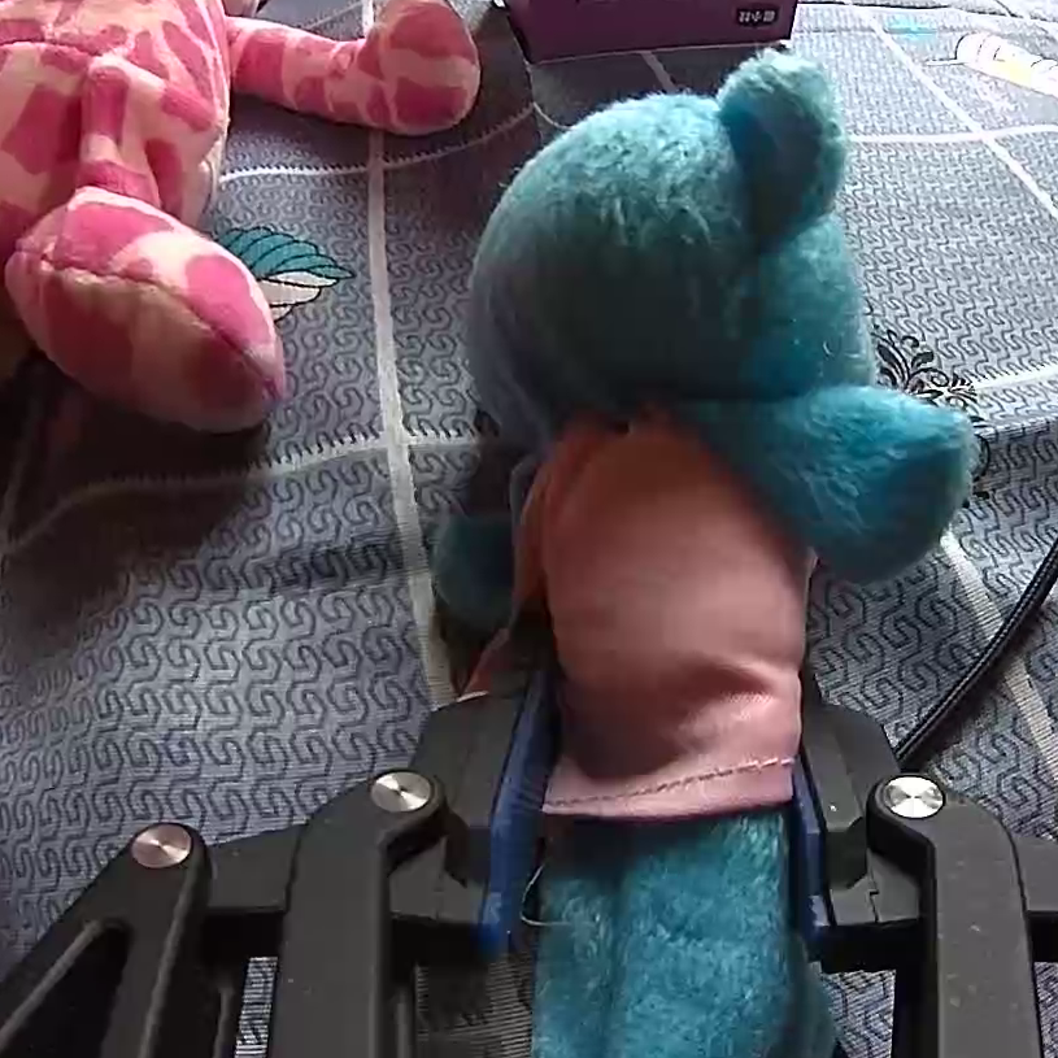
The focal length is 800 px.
[request] Not the length, the width: how wide is the pink shirt, in centimetres? Round it. Number only.
[reply] 3
[request] Which of the pink-patterned plush giraffe and the pink shirt is the camera farther from?
[reply] pink-patterned plush giraffe
